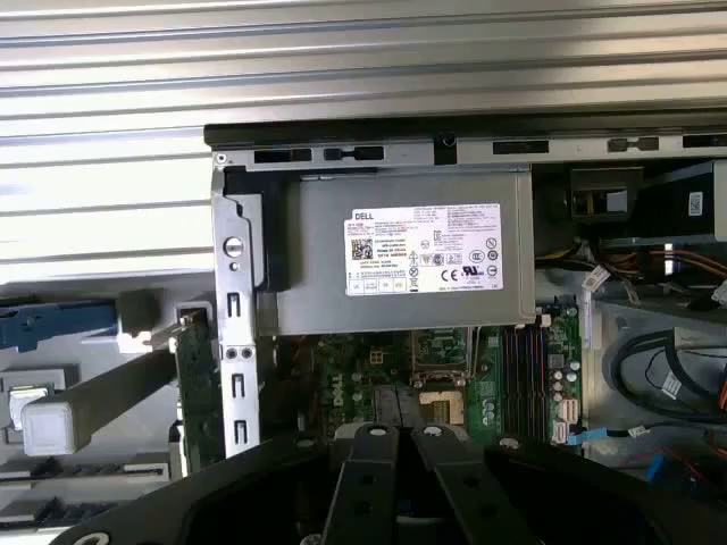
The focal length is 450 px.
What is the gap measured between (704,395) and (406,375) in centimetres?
23.7

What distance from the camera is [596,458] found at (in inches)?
15.34

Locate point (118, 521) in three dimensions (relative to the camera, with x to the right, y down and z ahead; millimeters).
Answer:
(-44, 43, 79)

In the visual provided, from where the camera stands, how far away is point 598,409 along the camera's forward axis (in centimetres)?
38.8

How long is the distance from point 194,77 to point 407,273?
0.894 feet

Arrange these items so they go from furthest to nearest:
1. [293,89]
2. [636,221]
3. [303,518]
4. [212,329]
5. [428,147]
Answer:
[293,89]
[212,329]
[636,221]
[428,147]
[303,518]

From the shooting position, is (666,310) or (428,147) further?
(666,310)

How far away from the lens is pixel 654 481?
0.35 meters

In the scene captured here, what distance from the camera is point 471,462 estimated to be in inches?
3.86

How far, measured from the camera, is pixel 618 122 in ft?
0.69

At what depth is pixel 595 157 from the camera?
213 millimetres

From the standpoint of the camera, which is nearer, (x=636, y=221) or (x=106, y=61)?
(x=636, y=221)

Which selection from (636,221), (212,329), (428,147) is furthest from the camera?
(212,329)

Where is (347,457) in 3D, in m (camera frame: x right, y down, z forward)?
(-0.004, 0.044, 0.110)

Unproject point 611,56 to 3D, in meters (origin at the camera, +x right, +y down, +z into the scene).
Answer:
(0.206, -0.185, 0.370)

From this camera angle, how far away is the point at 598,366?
0.38 metres

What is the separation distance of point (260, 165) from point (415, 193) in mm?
75

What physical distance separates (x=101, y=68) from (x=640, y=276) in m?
0.47

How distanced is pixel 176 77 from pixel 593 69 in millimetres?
347

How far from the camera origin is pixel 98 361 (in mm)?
372

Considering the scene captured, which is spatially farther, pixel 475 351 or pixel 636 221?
pixel 475 351

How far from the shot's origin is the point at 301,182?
0.22m

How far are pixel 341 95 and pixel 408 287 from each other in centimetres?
21.8
